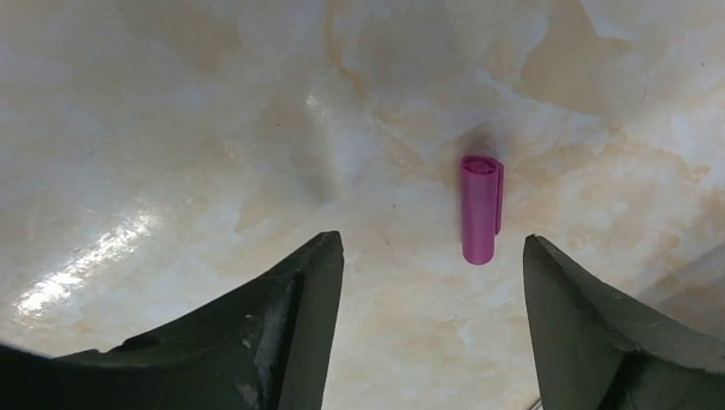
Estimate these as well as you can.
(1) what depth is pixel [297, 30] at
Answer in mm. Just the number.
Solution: 123
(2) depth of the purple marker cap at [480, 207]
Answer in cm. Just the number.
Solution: 15.7
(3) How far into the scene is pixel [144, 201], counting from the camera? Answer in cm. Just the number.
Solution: 15.1
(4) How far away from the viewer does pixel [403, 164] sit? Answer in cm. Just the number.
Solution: 15.4
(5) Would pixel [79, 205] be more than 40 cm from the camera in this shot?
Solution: nope
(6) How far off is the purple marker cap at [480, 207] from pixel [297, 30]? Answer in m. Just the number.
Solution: 0.074
